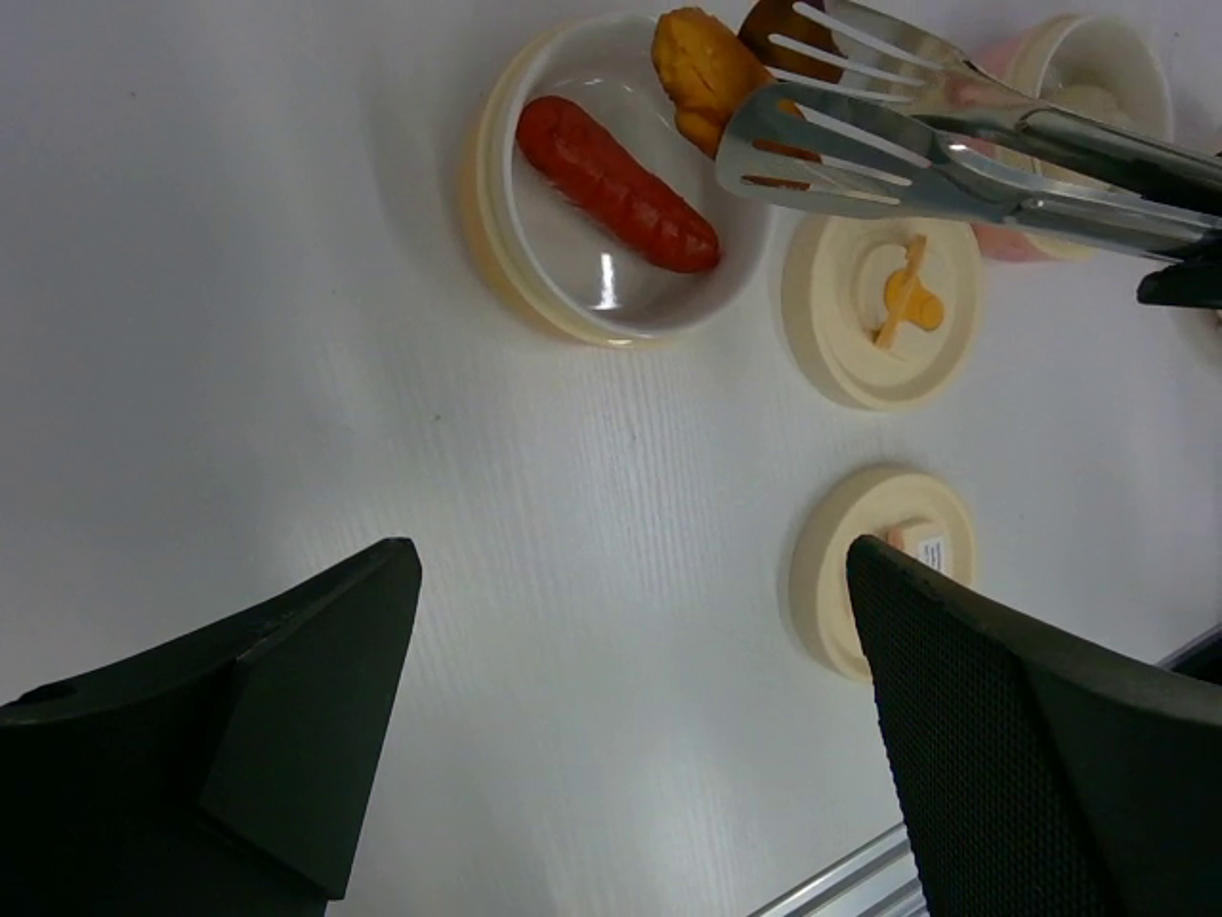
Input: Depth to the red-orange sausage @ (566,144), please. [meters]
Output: 0.246 m
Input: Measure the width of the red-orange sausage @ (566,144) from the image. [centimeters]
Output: 2.5 cm
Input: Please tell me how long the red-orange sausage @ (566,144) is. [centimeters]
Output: 9.2 cm
